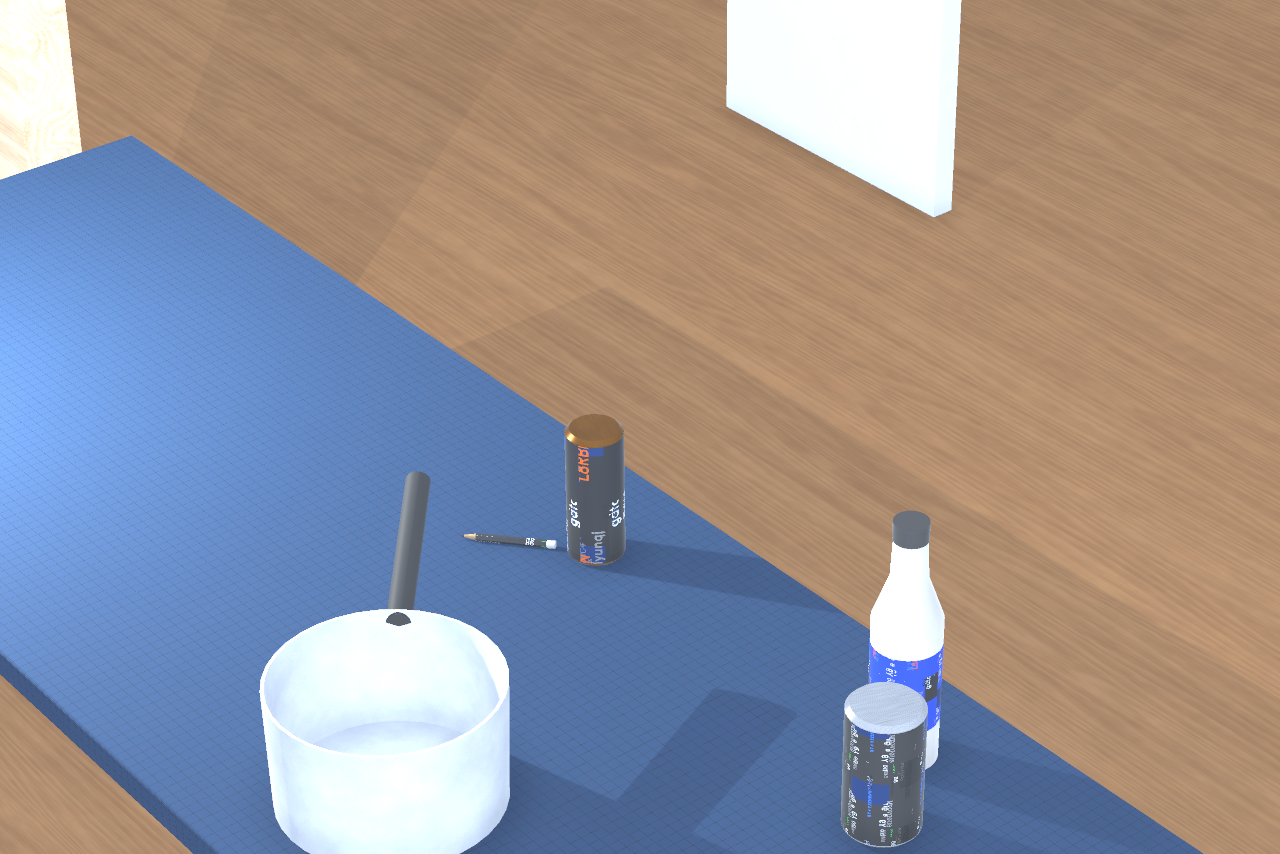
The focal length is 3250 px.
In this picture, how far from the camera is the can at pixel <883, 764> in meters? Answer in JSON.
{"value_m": 2.55}
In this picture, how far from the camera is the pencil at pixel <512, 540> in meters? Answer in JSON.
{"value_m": 2.97}
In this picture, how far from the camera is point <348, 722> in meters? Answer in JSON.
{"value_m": 2.73}
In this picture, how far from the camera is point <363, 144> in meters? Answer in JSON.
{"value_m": 5.43}
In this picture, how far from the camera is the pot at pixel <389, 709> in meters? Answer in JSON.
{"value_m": 2.74}
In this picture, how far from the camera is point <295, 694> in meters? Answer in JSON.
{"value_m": 2.68}
